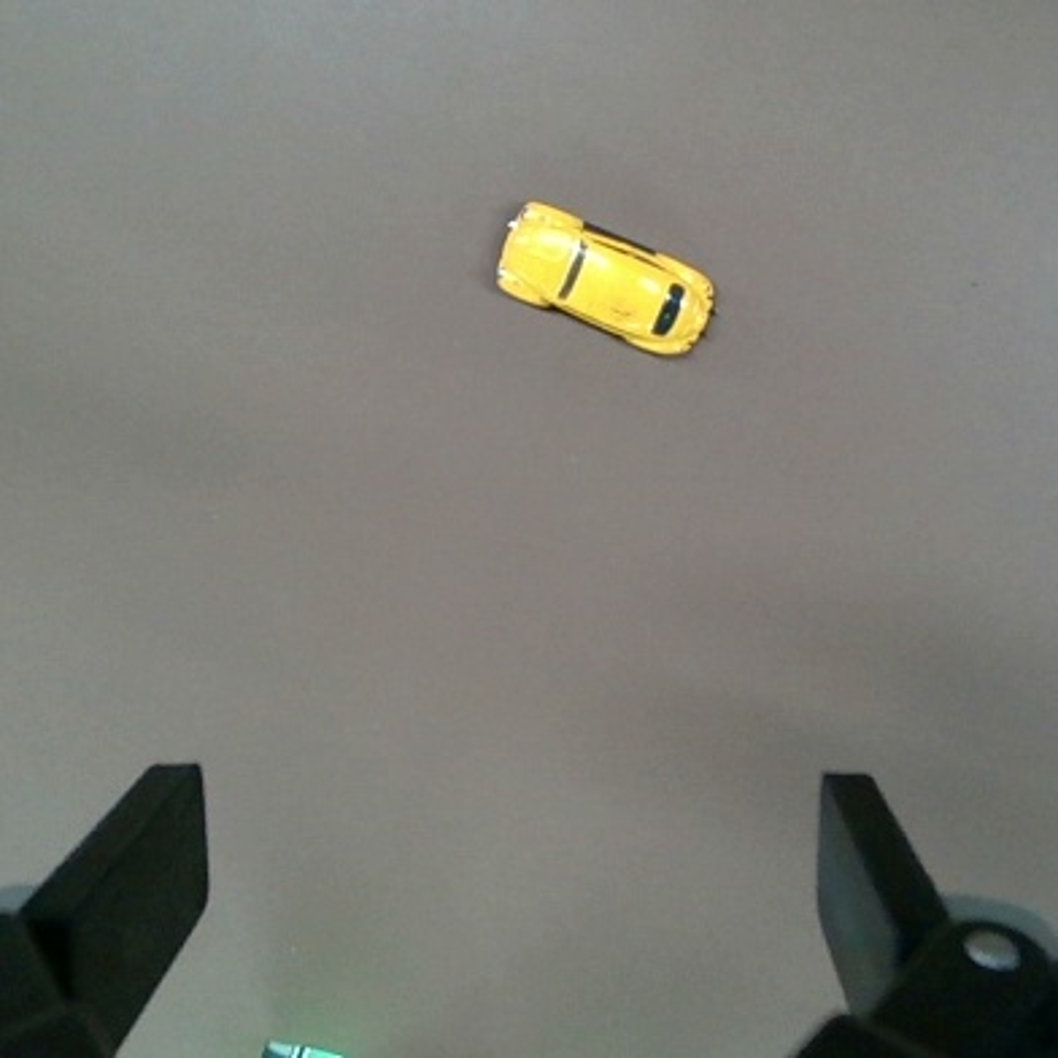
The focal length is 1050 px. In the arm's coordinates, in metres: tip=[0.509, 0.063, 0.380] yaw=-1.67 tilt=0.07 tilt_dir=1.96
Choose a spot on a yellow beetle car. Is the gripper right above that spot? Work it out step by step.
Yellow beetle car: pixel (568, 263)
Spot straight below the gripper: (607, 420)
Error right in the image ≈ -0.016 m
Error up in the image ≈ 0.081 m
Image right, in the arm's axes = (cos(yaw), sin(yaw)) = (cos(-1.67), sin(-1.67)) = (-0.099, -0.995)
Image up, in the arm's axes = (-sin(yaw), cos(yaw)) = (0.995, -0.099)
Move = error right × image right + error up × image up = -0.016 × (-0.099, -0.995) + 0.081 × (0.995, -0.099) = (0.082, 0.008) m
Goal = tip + move = (0.509, 0.063) + (0.082, 0.008) = (0.591, 0.071) m
Distance to move = √(0.082² + 0.008²) = 0.082 m
Lined up (within 0.02 m)? 0.082 ≥ 0.02, so no
